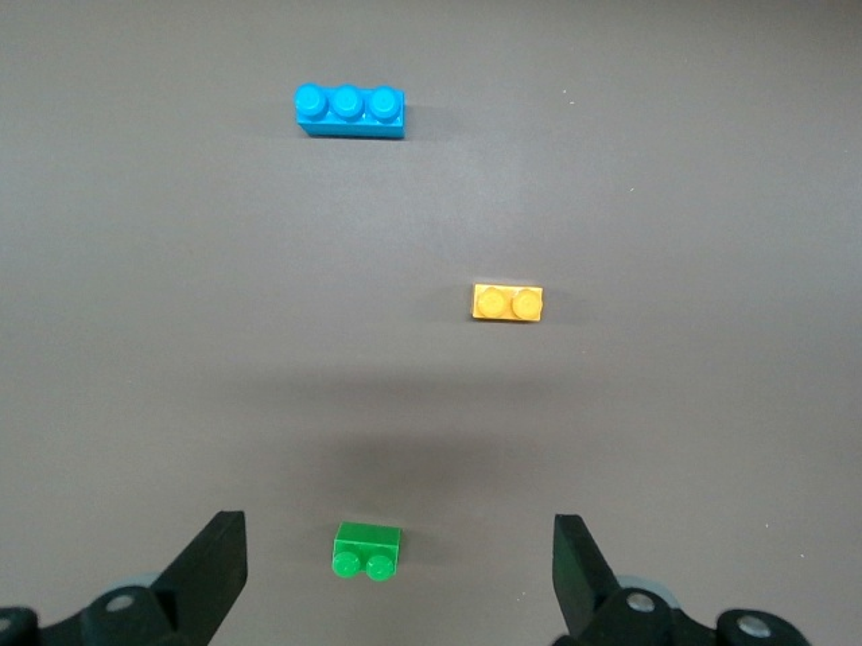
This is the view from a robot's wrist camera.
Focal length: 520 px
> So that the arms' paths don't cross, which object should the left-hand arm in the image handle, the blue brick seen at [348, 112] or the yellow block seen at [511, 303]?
The blue brick.
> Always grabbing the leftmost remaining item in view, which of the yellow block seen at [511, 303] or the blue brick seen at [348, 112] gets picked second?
The yellow block.
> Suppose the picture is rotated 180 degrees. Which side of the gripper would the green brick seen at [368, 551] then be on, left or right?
Right.
